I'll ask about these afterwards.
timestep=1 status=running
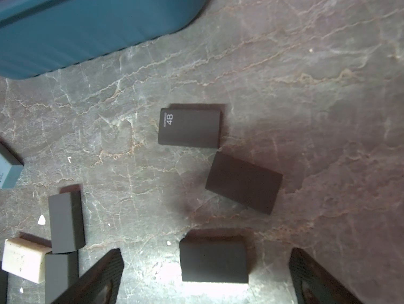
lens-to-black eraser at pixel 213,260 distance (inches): 4.6
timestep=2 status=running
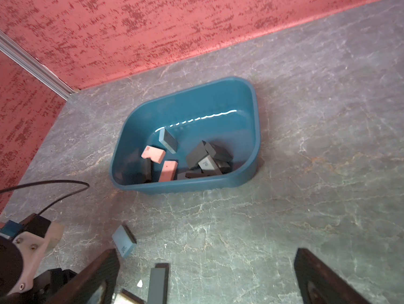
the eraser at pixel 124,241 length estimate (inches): 1.8
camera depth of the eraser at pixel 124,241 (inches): 11.6
